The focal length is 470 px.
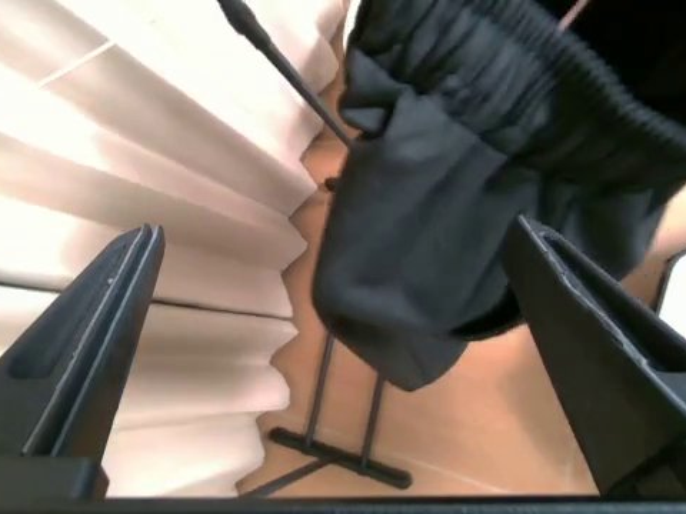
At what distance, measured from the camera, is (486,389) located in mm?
1186

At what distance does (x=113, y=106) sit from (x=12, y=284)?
1.144 feet

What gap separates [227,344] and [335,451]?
0.427 metres

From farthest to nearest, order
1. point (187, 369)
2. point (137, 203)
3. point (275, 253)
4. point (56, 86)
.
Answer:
point (275, 253) → point (187, 369) → point (137, 203) → point (56, 86)

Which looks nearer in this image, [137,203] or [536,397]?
[137,203]

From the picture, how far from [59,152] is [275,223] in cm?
68.3

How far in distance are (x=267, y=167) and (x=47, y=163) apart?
23.82 inches

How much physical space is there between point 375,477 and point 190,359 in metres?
0.567

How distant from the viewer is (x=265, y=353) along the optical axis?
1.348 meters

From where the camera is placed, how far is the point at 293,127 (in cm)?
136.2

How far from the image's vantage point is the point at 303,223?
4.772ft

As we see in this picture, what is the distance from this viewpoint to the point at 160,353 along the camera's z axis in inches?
38.06

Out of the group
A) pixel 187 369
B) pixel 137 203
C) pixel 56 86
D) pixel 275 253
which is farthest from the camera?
pixel 275 253

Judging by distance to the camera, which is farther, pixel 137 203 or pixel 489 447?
pixel 489 447

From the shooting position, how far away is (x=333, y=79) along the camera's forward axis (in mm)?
1497

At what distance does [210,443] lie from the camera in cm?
113.9

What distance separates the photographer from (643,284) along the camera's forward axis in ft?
3.609

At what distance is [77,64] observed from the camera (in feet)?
2.255

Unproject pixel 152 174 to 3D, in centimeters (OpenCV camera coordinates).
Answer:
(-37.0, -15.9, 87.0)

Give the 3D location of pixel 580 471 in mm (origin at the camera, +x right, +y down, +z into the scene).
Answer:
(518, 472, 1071)

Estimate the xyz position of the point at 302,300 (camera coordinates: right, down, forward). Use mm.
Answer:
(-127, 130, 1401)

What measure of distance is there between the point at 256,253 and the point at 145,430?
51.9 centimetres

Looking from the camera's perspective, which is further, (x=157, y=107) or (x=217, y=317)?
(x=217, y=317)
